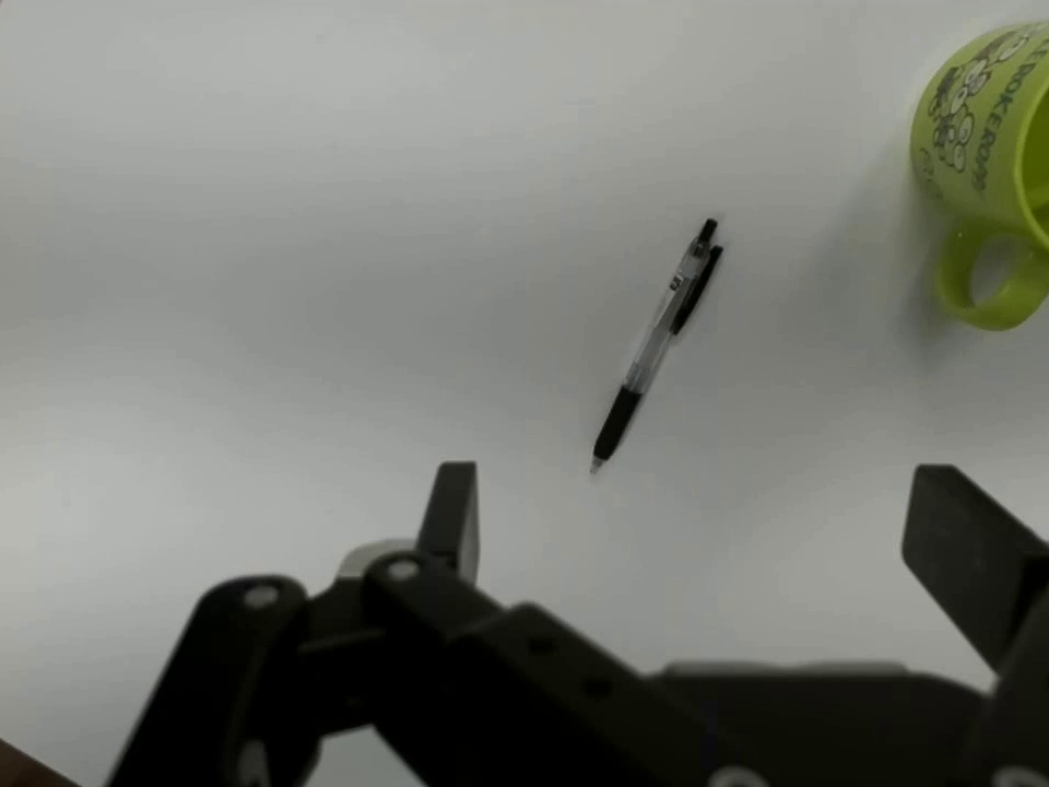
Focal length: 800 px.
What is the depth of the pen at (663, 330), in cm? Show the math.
Real size ≈ 13.5 cm
Endpoints: (591, 469), (715, 230)
Size in the image = sqrt((715 - 591)^2 + (469 - 230)^2) = 269 px
Distance from the camera = focal length * real size / size in the image = 800 * 13.5 / 269 = 40.1 cm
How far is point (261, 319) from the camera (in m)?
0.39
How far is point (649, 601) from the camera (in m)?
0.45
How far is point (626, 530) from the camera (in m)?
0.43
